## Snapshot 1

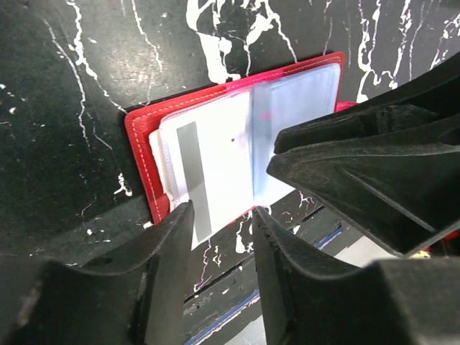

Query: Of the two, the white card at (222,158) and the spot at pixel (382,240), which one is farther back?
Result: the white card at (222,158)
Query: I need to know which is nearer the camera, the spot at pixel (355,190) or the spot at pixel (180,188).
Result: the spot at pixel (355,190)
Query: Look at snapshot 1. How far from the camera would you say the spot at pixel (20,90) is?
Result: about 4.2 in
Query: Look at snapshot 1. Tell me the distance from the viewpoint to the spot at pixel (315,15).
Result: about 6.8 in
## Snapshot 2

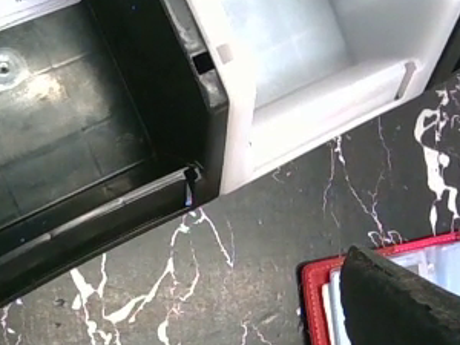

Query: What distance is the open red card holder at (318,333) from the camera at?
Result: about 12.5 in
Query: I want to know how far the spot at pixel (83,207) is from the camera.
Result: about 10.7 in
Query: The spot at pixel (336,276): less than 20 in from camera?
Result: yes
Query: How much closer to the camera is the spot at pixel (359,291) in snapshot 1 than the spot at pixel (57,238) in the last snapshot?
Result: 7.3 in
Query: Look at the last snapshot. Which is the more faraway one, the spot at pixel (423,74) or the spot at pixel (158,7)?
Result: the spot at pixel (423,74)
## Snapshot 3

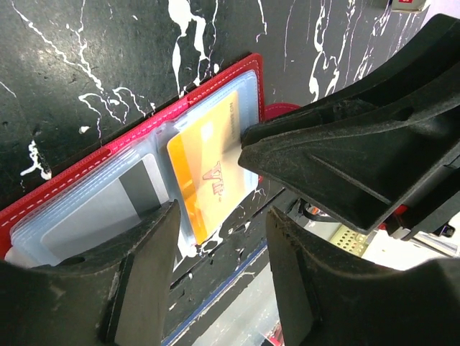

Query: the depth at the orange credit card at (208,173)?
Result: about 6.3 in
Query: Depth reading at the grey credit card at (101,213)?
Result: about 4.4 in
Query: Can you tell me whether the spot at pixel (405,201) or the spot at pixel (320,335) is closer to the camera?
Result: the spot at pixel (320,335)
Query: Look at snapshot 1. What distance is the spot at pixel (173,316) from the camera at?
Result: about 3.8 in
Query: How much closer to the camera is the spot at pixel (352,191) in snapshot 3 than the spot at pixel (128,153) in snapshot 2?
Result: 5.0 in
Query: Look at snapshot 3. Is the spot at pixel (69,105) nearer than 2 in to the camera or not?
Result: no
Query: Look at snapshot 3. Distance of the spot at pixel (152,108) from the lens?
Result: about 4.8 in
